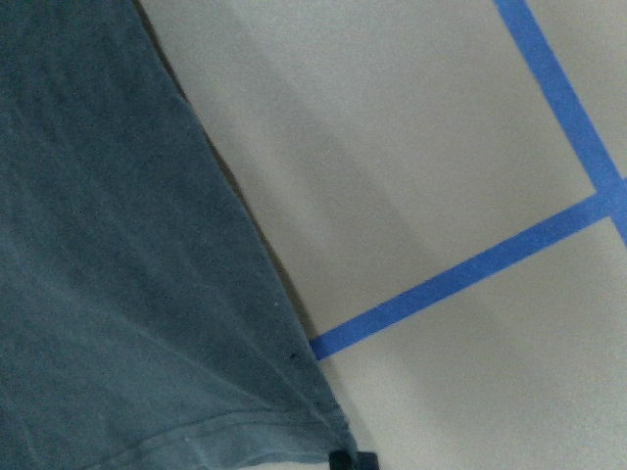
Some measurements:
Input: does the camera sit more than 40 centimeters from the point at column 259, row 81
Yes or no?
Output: no
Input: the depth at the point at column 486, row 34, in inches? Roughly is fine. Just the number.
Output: 7
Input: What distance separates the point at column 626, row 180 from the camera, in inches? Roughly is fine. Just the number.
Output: 7
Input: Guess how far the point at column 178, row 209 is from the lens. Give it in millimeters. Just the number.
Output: 195
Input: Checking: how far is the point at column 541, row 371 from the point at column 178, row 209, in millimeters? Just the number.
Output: 168
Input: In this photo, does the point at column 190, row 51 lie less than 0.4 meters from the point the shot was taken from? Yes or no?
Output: yes
